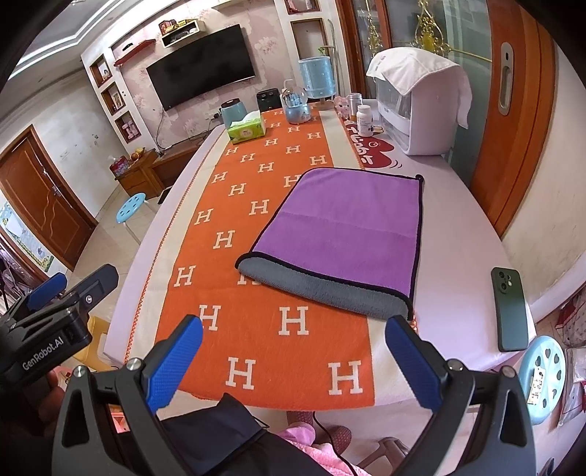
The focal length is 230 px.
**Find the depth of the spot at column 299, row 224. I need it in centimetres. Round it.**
43 centimetres

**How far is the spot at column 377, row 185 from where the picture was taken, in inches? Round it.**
18 inches

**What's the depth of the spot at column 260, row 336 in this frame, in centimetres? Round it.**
32 centimetres

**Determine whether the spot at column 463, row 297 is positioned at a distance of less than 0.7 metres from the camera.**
yes

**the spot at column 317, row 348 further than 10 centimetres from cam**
yes

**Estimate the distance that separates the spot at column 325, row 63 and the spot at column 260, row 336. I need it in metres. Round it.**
0.96 metres

